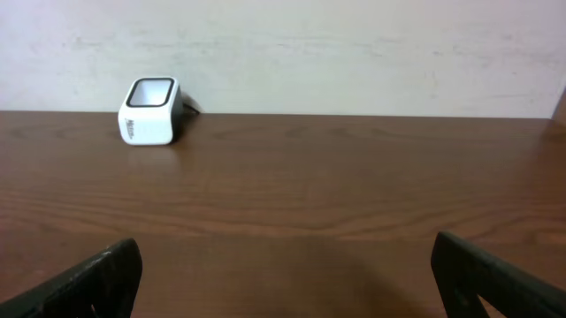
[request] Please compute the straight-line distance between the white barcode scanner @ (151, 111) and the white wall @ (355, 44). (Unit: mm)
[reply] 384 mm.
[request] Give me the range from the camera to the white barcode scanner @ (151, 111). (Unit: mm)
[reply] 468 mm.
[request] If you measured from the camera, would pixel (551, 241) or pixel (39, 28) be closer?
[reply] Pixel (551, 241).
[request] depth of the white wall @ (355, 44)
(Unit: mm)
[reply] 539 mm.
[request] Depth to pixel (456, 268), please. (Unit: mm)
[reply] 83 mm.
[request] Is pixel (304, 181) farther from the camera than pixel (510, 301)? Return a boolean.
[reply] True
